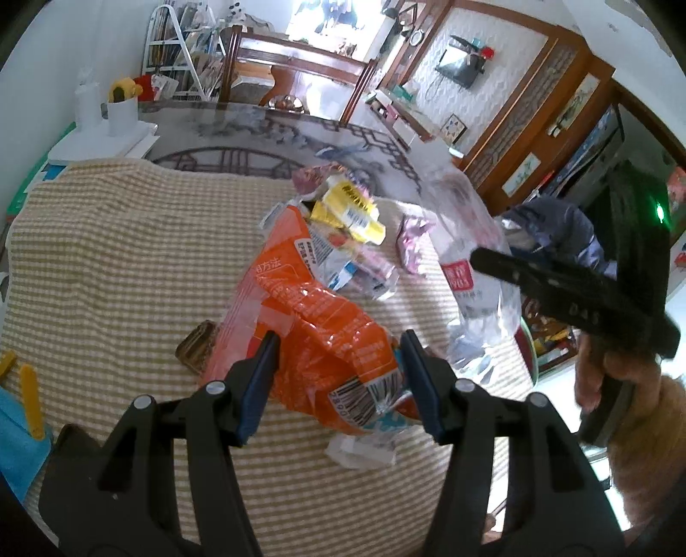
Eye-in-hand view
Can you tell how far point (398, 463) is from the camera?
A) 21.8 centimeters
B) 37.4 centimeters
A
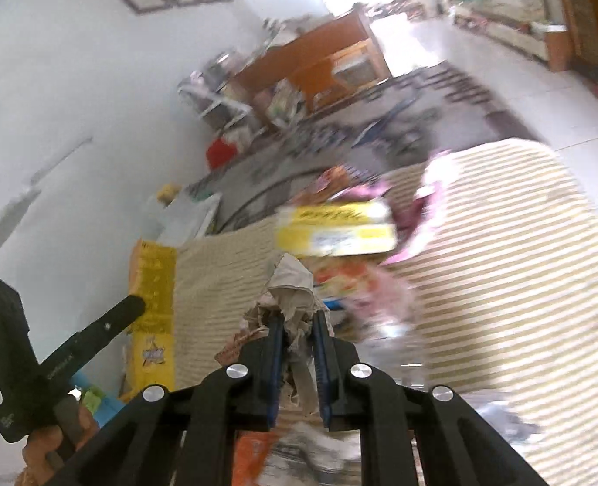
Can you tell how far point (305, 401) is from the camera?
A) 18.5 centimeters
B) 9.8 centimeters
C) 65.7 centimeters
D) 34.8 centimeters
B
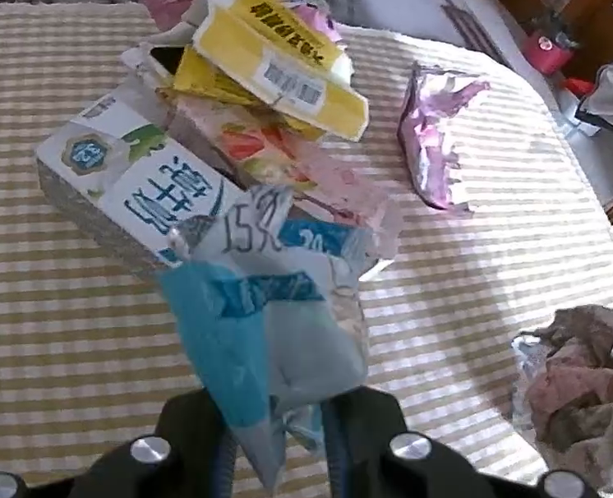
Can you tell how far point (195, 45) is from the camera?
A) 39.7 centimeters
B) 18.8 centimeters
B
